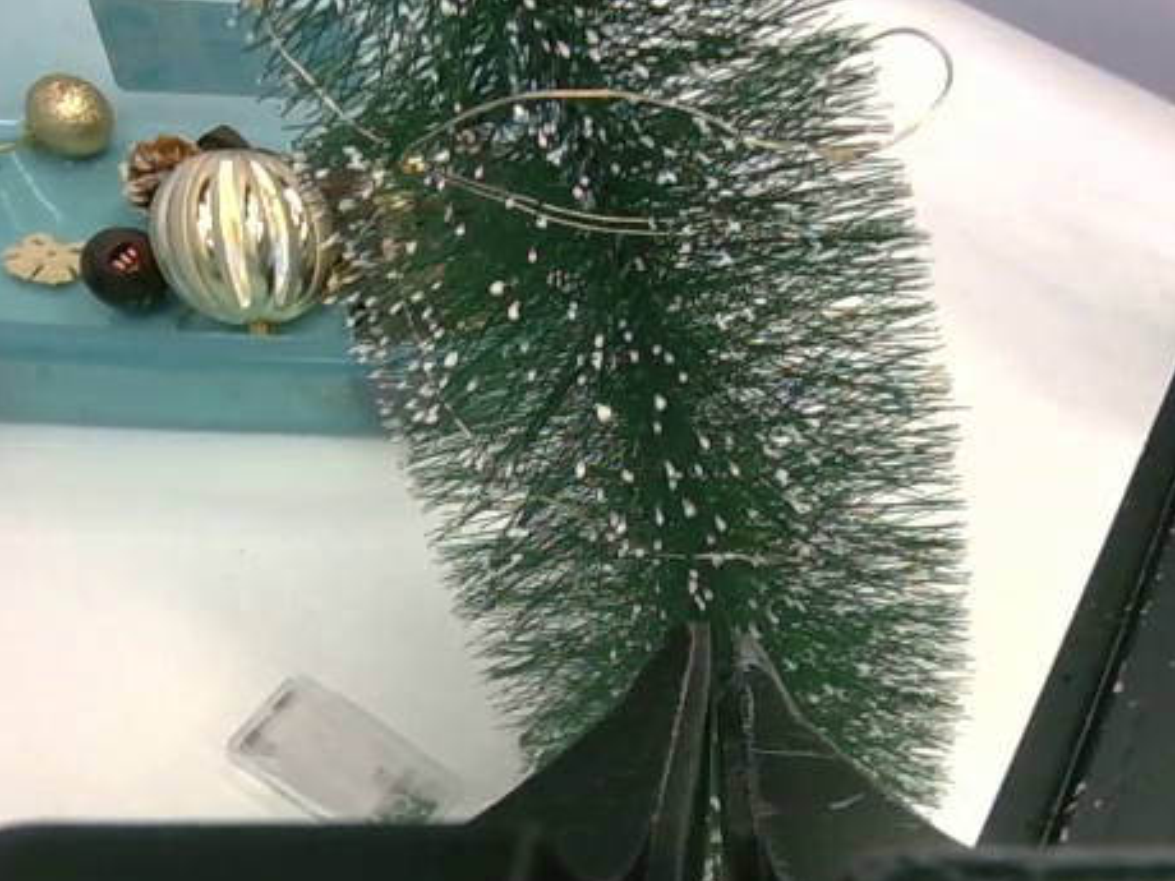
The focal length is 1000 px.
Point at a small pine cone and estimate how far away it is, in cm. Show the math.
Location: (146, 164)
Edges: (126, 191), (177, 138)
Span in the image = √((177 - 126)² + (191 - 138)²) = 74 px
Physical span ≈ 3.6 cm
Distance from the camera = focal length · physical span / span in the image = 1000 · 3.6 / 74 = 48.6 cm
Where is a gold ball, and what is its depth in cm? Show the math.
Location: (67, 113)
Edges: (70, 75), (70, 157)
Span in the image = 157 - 75 = 82 px
Physical span ≈ 3.9 cm
Distance from the camera = focal length · physical span / span in the image = 1000 · 3.9 / 82 = 47.6 cm
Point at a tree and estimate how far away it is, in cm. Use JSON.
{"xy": [647, 338], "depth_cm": 15.6}
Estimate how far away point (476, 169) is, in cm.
15.5
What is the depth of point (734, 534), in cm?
16.1
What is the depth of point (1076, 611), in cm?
46.4
